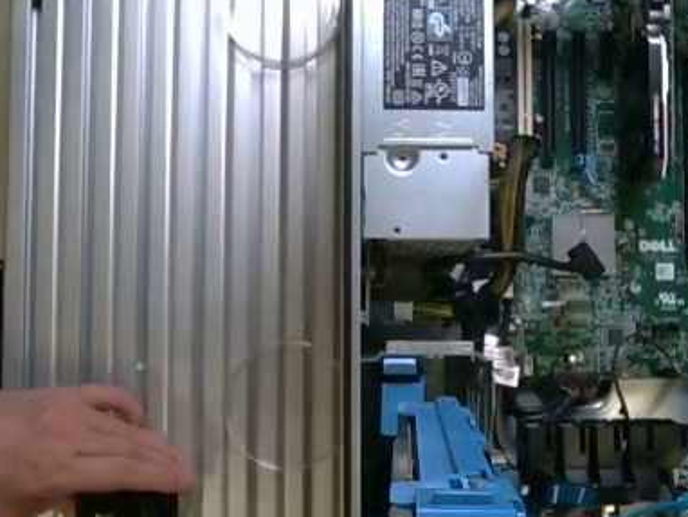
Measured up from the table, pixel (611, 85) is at 2 centimeters.
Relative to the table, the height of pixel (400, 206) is 17 centimeters.
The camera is 52 centimeters above the table.
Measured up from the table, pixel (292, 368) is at 0 centimeters.
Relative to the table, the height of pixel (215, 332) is 0 centimeters.
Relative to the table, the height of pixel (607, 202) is 2 centimeters.
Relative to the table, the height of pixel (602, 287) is 2 centimeters.
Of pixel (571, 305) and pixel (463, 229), pixel (571, 305) is lower.
